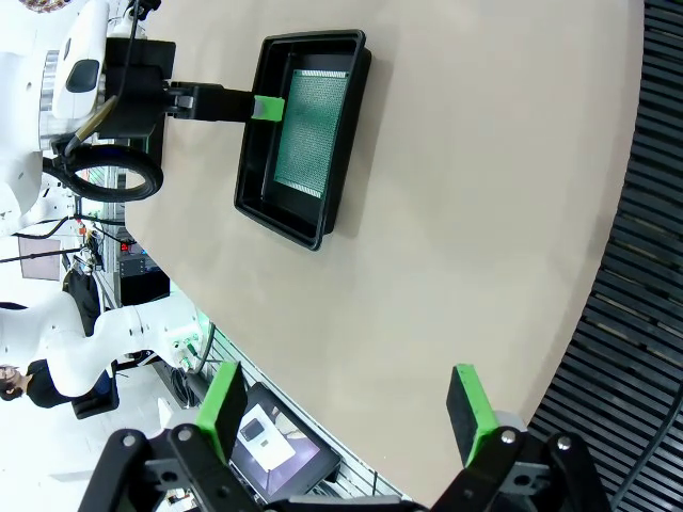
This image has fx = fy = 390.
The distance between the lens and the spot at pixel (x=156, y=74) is 26.4 centimeters.
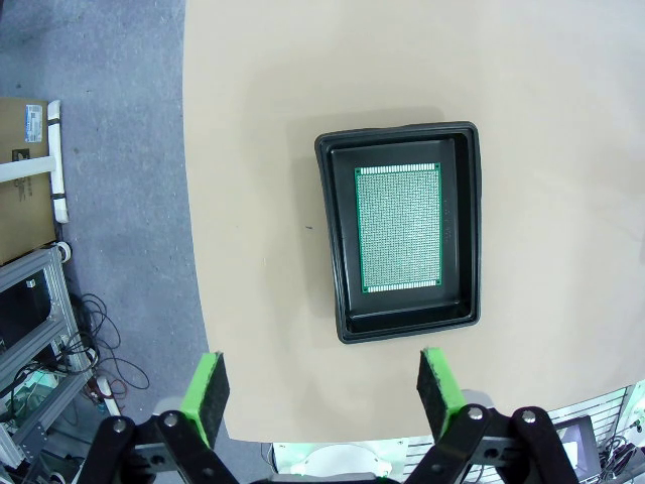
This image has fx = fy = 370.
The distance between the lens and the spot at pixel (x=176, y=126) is 111.5 centimeters.
